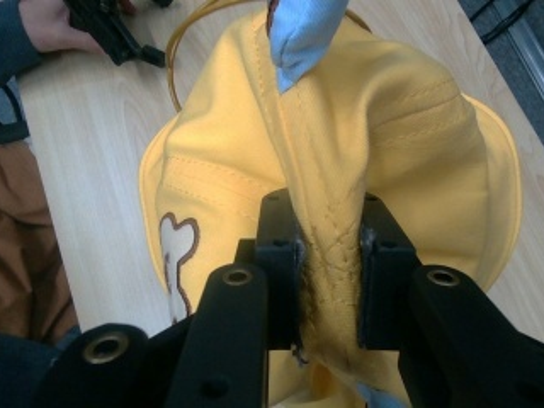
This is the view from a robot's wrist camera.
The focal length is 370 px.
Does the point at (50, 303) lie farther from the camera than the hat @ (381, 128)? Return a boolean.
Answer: True
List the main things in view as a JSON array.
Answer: ["yellow fabric item with a bone-shaped patch", "black gripper jaws", "light wood table", "person's hand", "black device", "brown trousers"]
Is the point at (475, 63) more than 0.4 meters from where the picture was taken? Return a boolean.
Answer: True
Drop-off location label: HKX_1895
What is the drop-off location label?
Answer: HKX_1895
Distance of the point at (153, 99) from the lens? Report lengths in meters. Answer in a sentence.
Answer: It's about 0.477 meters away.
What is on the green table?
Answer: The table is not green but light wood-coloured, and a yellow fabric item is on it.
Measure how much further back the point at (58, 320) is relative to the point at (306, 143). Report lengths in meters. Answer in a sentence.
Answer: The point at (58, 320) sits 0.385 meters further back.
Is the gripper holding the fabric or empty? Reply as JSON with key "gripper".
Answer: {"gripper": "holding the fabric"}
